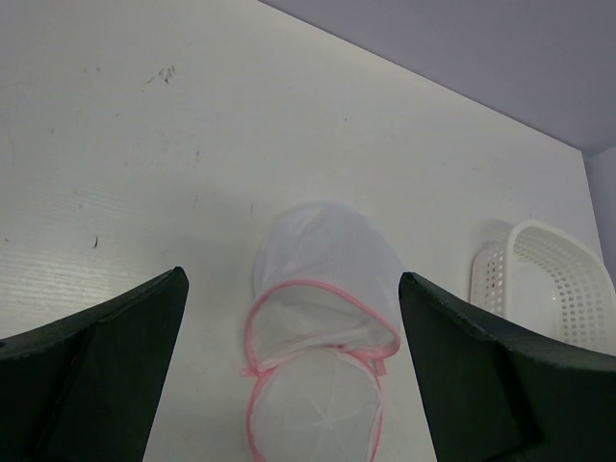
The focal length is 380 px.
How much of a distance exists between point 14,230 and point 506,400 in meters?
0.40

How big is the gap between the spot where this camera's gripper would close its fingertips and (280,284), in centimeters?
26.3

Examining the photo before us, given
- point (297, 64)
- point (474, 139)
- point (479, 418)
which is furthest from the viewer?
point (474, 139)

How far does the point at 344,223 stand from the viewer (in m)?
0.49

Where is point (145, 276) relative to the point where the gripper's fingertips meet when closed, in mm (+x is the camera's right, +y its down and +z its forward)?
(-154, 25, 225)

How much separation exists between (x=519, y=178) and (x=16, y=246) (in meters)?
0.76

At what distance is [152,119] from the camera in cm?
42.1

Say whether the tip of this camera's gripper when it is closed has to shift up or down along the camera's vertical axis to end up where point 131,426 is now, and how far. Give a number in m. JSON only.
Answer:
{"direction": "down", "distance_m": 0.037}

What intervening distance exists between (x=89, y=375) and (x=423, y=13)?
23.85 inches

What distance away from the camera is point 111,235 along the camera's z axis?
370mm

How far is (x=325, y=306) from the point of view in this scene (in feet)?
1.39

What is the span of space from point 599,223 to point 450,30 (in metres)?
0.55

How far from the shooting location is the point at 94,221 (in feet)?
1.20

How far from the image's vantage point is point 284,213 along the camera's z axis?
1.515 ft

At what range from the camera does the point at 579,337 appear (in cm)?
58.7

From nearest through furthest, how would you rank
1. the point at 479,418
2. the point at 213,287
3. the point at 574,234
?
the point at 479,418
the point at 213,287
the point at 574,234

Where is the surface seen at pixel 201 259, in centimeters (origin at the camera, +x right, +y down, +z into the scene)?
(-11.2, 2.8, 40.3)

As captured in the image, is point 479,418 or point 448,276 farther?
point 448,276

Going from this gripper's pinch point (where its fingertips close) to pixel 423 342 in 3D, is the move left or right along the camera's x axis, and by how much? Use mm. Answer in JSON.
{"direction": "right", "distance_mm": 43}

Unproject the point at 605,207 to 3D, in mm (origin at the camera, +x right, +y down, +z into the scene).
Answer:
(642, -56, 798)

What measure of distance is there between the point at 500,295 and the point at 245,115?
0.40 meters

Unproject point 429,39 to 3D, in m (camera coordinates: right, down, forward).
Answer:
(0.190, -0.298, 0.575)

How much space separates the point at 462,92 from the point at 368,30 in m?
0.23

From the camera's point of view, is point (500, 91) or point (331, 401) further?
point (500, 91)

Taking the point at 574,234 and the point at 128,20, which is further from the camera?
the point at 574,234

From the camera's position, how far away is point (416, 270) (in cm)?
52.8

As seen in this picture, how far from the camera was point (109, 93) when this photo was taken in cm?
40.7
